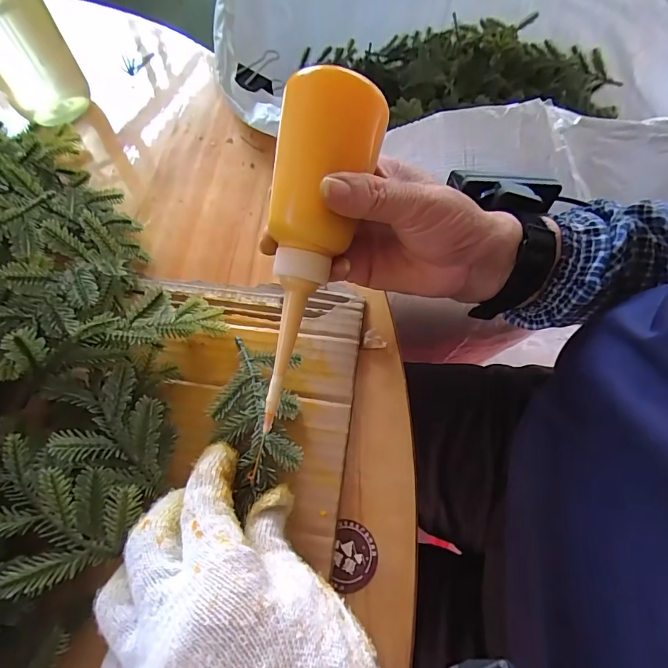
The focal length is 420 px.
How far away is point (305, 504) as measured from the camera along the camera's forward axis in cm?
23.2

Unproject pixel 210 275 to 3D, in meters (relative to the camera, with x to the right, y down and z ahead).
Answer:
(-0.094, -0.044, 0.321)

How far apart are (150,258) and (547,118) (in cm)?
31.3

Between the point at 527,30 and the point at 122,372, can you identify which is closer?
the point at 122,372

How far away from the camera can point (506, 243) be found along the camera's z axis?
9.78 inches

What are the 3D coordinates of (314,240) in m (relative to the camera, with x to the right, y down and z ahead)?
(-0.010, -0.047, 0.213)

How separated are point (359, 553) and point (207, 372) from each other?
139 millimetres

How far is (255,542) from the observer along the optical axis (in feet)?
0.648

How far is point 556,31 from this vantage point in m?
0.562

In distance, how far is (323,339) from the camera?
28.1cm

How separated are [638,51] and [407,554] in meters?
0.646

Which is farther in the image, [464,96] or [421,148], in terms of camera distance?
[464,96]

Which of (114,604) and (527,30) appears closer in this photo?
(114,604)

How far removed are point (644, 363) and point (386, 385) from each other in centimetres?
13.6

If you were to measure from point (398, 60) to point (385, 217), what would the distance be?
52.4cm

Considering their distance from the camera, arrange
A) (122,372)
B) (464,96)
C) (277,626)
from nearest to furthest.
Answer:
(277,626), (122,372), (464,96)

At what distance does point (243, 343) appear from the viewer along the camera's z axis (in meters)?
0.273

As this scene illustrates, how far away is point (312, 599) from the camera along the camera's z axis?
0.556 feet

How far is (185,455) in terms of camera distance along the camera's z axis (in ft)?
0.795

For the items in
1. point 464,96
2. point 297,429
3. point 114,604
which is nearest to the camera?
point 114,604

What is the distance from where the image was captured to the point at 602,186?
1.275ft

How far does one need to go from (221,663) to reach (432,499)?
0.284 meters

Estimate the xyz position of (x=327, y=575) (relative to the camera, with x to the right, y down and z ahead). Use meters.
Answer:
(-0.003, 0.122, 0.214)
